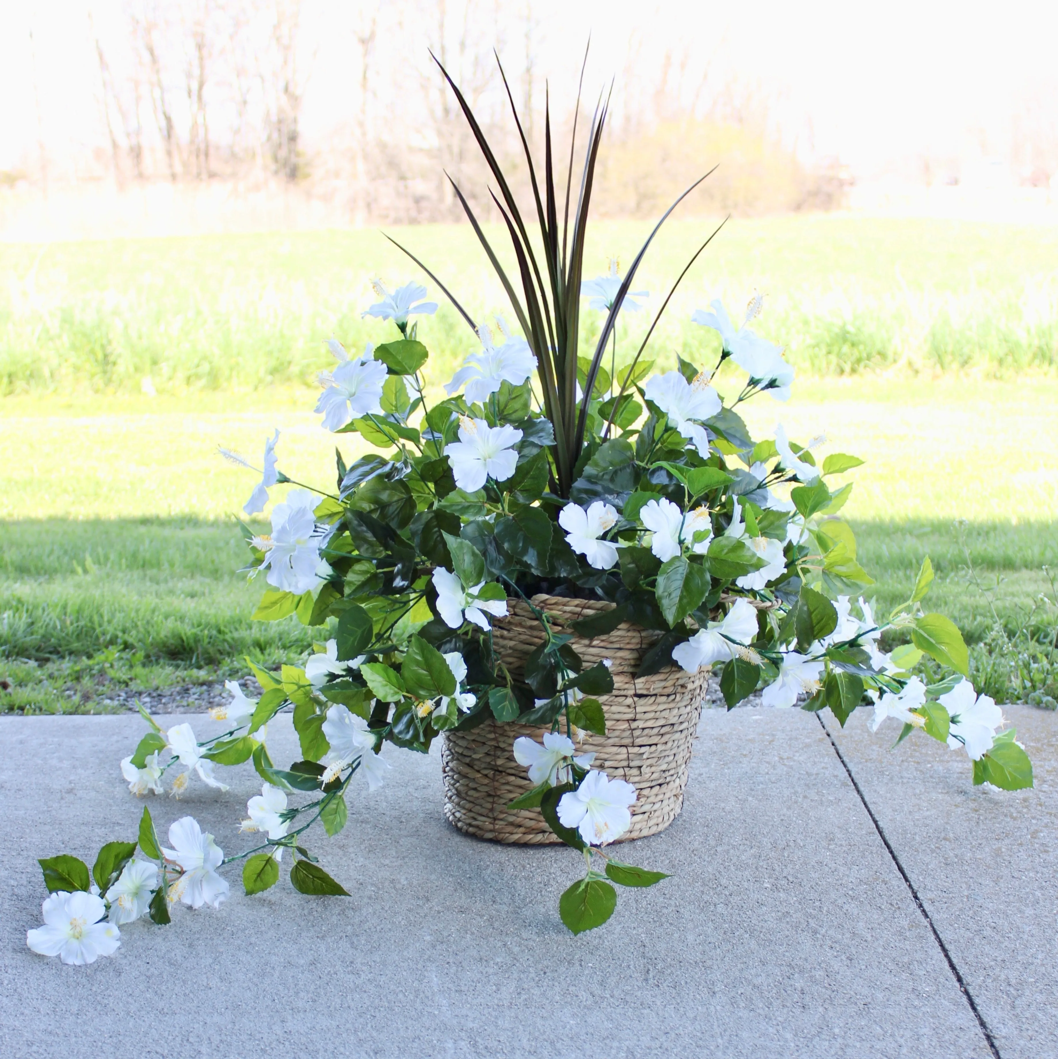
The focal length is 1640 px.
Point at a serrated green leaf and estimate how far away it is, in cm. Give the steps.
Position in the image: (425, 671)
Edges: (404, 654), (453, 694)
Size in pixels = √((453 - 404)² + (694 - 654)²) = 63 px
Actual size ≈ 6.1 cm
Distance = focal length · actual size / size in pixels = 1640 · 6.1 / 63 = 158.8 cm
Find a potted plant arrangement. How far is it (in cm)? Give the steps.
Position in the image: (533, 593)
Edges: (43, 860), (859, 460)
Size in pixels = √((859 - 43)² + (860 - 460)²) = 909 px
Actual size ≈ 94.9 cm
Distance = focal length · actual size / size in pixels = 1640 · 94.9 / 909 = 171.2 cm
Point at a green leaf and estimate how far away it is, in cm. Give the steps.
Position in the image: (607, 475)
Edges: (581, 505), (631, 447)
Size in pixels = √((631 - 581)² + (505 - 447)²) = 77 px
Actual size ≈ 8.0 cm
Distance = focal length · actual size / size in pixels = 1640 · 8.0 / 77 = 170.4 cm
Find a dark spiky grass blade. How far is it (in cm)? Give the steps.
Position in the image: (617, 309)
Edges: (573, 447), (713, 167)
Size in pixels = √((713 - 573)² + (447 - 167)²) = 313 px
Actual size ≈ 33.4 cm
Distance = focal length · actual size / size in pixels = 1640 · 33.4 / 313 = 175.0 cm
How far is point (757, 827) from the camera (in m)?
1.86
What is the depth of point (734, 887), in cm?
171.7
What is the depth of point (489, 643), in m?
1.71
